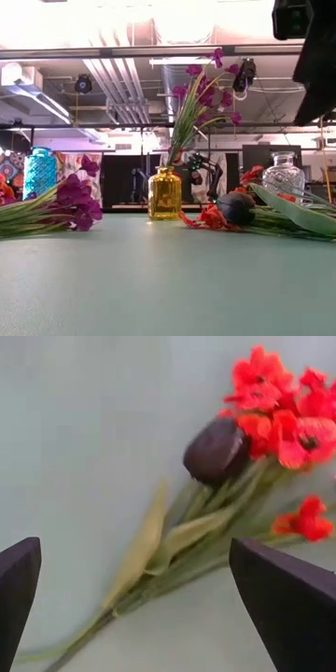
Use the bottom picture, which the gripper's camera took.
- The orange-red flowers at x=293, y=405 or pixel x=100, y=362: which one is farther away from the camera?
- Pixel x=100, y=362.
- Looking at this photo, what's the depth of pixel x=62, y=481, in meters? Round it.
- ~0.25m.
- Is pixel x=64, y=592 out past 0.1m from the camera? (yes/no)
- Yes.
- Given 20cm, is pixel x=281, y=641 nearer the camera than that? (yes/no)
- Yes.
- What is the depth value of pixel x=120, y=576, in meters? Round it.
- ~0.21m.
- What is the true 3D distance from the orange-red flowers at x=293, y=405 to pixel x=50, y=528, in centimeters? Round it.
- ~20cm.
